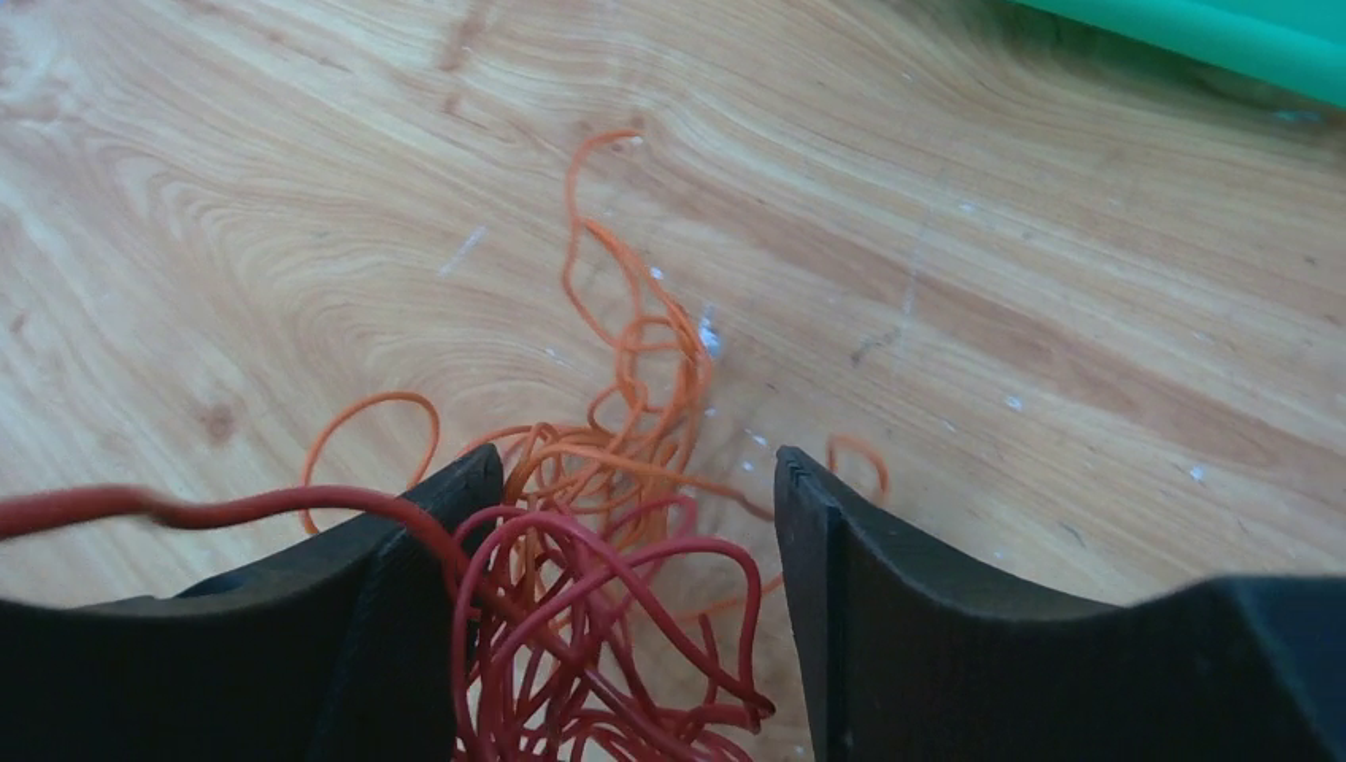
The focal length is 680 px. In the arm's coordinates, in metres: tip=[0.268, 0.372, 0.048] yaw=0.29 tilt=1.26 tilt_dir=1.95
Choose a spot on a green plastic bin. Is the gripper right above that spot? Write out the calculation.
Green plastic bin: pixel (1273, 40)
Going straight down, the gripper lands at: (680, 499)
Offset right in the image ≈ 0.141 m
Offset up in the image ≈ 0.085 m
Image right, in the arm's axes = (cos(yaw), sin(yaw)) = (cos(0.29), sin(0.29)) = (0.958, 0.286)
Image up, in the arm's axes = (-sin(yaw), cos(yaw)) = (-0.286, 0.958)
Move = offset right × image right + offset up × image up = 0.141 × (0.958, 0.286) + 0.085 × (-0.286, 0.958) = (0.111, 0.122) m
Goal = tip + move = (0.268, 0.372) + (0.111, 0.122) = (0.379, 0.494) m
Length of the move = √(0.111² + 0.122²) = 0.165 m
Lined up (within 0.02 m)? 0.165 ≥ 0.02, so no
